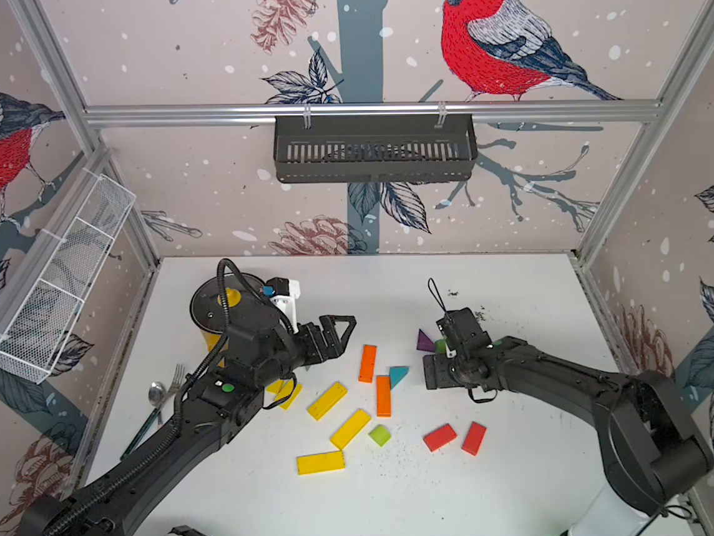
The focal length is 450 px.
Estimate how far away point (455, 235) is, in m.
1.225
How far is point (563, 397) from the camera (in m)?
0.567
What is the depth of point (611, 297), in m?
1.157
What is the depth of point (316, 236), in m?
1.227
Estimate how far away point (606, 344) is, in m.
1.060
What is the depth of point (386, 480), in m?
0.861
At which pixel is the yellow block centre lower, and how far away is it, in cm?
(359, 418), 93.4 cm
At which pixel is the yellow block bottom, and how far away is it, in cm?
(329, 461), 87.2 cm
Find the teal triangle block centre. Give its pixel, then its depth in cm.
(397, 372), 100.1 cm
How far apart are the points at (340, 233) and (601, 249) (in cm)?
69.7
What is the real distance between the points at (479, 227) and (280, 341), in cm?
79.1
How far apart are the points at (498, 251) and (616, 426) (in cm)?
85.2
